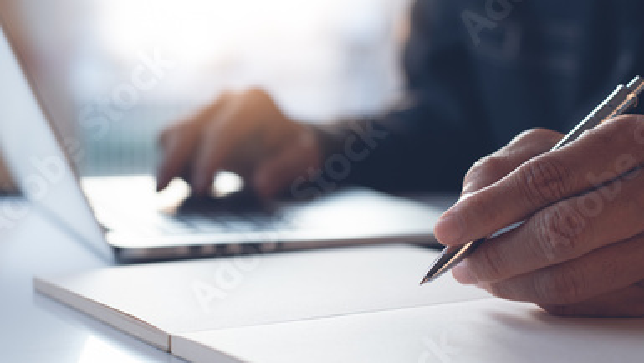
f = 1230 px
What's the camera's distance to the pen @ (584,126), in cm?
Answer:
Roughly 50.5 cm.
